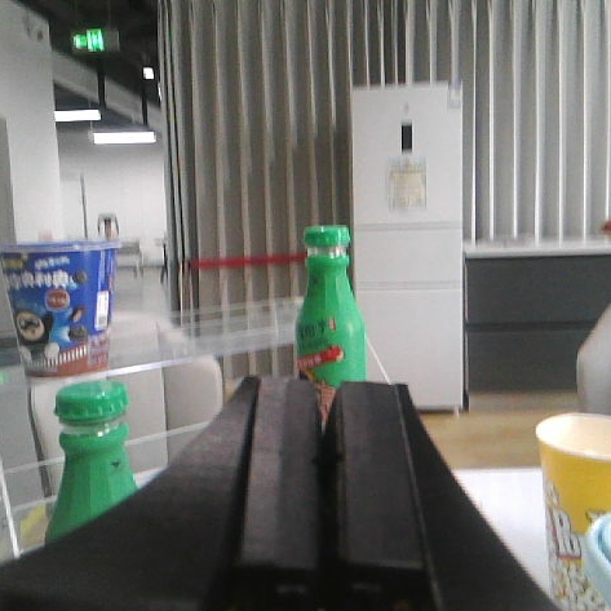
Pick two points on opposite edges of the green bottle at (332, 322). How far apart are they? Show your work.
Real size ≈ 6.1 cm
Edge pixels: (297, 324), (363, 321)
Size in pixels = sqrt((363 - 297)^2 + (324 - 321)^2) = 66 px
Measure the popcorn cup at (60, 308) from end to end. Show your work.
Real size ≈ 10.4 cm
Edge pixels: (58, 243), (63, 374)
Size in pixels = sqrt((63 - 58)^2 + (374 - 243)^2) = 131 px
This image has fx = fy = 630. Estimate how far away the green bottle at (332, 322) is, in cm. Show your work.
Distance = focal length * real size / size in pixels = 630 * 6.1 / 66 = 58.2 cm
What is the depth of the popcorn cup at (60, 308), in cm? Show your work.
Distance = focal length * real size / size in pixels = 630 * 10.4 / 131 = 50.0 cm
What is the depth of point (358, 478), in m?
0.084
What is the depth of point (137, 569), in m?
0.065
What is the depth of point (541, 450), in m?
0.637
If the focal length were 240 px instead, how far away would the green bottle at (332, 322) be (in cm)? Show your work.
Distance = focal length * real size / size in pixels = 240 * 6.1 / 66 = 22.2 cm
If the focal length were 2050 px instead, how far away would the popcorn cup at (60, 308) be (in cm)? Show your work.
Distance = focal length * real size / size in pixels = 2050 * 10.4 / 131 = 162.7 cm
